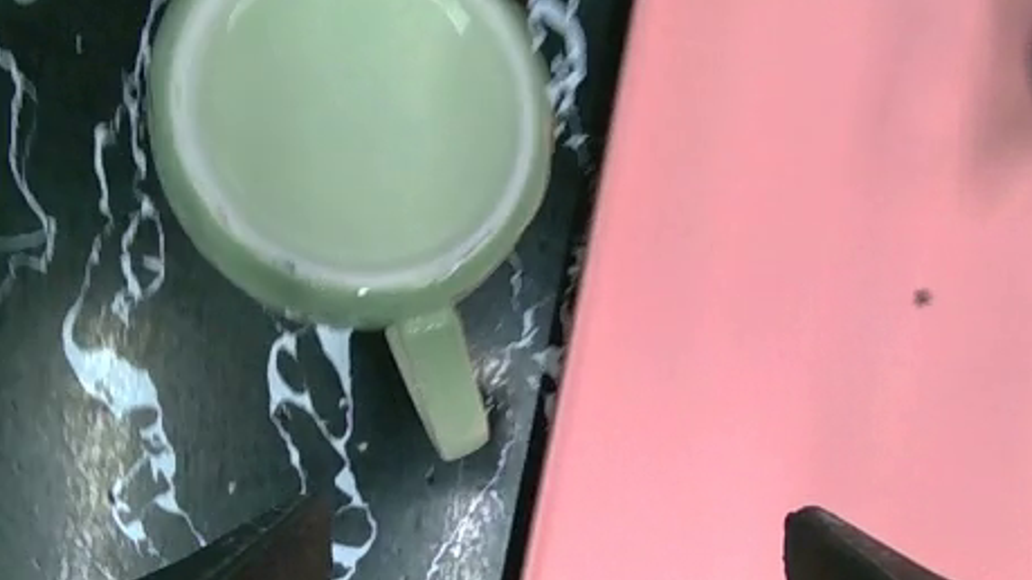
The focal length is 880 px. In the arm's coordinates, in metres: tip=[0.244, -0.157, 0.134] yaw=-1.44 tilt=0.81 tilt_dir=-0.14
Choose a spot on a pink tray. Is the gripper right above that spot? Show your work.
Pink tray: pixel (871, 302)
Spot straight below the gripper: (470, 453)
Offset right in the picture ≈ 0.146 m
Offset up in the picture ≈ 0.044 m
Picture right, in the arm's axes = (cos(yaw), sin(yaw)) = (cos(-1.44), sin(-1.44)) = (0.130, -0.991)
Picture up, in the arm's axes = (-sin(yaw), cos(yaw)) = (0.991, 0.130)
Move = offset right * picture right + offset up * picture up = 0.146 * (0.130, -0.991) + 0.044 * (0.991, 0.130) = (0.063, -0.139) m
Goal = tip + move = (0.244, -0.157) + (0.063, -0.139) = (0.307, -0.296) m
Distance to move = sqrt(0.063^2 + (-0.139)^2) = 0.153 m
Lined up (within 0.02 m)? 0.153 >= 0.02, so no
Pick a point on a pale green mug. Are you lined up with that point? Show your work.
Pale green mug: pixel (351, 129)
Spot straight below the gripper: (470, 453)
Offset right in the picture ≈ -0.033 m
Offset up in the picture ≈ 0.072 m
Picture right, in the arm's axes = (cos(yaw), sin(yaw)) = (cos(-1.44), sin(-1.44)) = (0.130, -0.991)
Picture up, in the arm's axes = (-sin(yaw), cos(yaw)) = (0.991, 0.130)
Move = offset right * picture right + offset up * picture up = -0.033 * (0.130, -0.991) + 0.072 * (0.991, 0.130) = (0.067, 0.042) m
Goal = tip + move = (0.244, -0.157) + (0.067, 0.042) = (0.311, -0.115) m
Distance to move = sqrt(0.067^2 + 0.042^2) = 0.079 m
Lined up (within 0.02 m)? 0.079 >= 0.02, so no
